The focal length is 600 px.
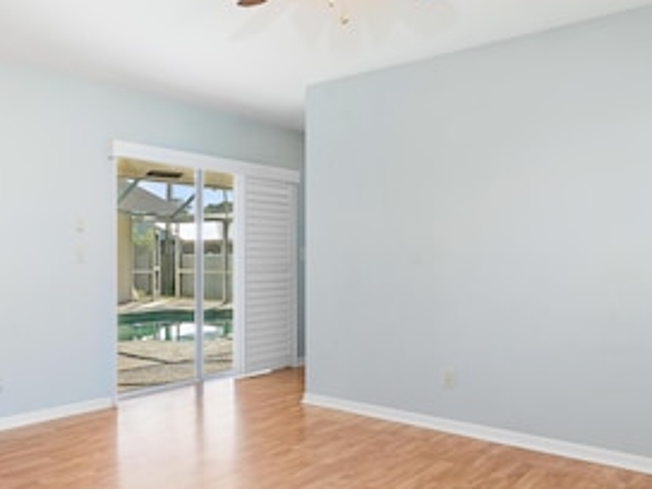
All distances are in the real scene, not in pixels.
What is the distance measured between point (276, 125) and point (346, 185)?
6.11 ft

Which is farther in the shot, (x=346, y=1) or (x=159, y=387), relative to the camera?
(x=159, y=387)

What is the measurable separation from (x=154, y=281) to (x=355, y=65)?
12.8 feet

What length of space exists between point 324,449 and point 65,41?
3038 millimetres

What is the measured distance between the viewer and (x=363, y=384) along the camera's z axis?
475 cm

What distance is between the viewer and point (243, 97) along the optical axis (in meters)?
5.21

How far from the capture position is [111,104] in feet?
15.0

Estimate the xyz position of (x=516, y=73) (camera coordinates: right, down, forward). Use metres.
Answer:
(1.11, -1.08, 4.27)

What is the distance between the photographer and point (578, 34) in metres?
4.09

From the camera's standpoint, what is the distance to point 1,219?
375 centimetres

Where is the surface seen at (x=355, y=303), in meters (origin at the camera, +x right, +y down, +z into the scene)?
(0.17, 0.45, 4.81)

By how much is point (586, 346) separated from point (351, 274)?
5.13 feet

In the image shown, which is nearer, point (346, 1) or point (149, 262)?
point (346, 1)

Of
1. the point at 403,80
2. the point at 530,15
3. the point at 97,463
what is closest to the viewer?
the point at 97,463

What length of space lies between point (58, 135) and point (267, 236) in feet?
8.40

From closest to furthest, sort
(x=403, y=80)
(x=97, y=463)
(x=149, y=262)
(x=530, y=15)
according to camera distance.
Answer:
(x=97, y=463)
(x=530, y=15)
(x=403, y=80)
(x=149, y=262)

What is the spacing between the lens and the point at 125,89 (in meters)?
4.68

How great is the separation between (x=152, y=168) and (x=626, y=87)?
365 centimetres

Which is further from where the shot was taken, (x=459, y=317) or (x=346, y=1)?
(x=459, y=317)

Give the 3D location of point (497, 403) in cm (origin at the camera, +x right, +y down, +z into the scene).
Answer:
(102, 104, 429)

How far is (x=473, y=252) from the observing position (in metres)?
4.39

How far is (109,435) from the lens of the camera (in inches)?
150

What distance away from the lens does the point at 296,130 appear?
6.74 m
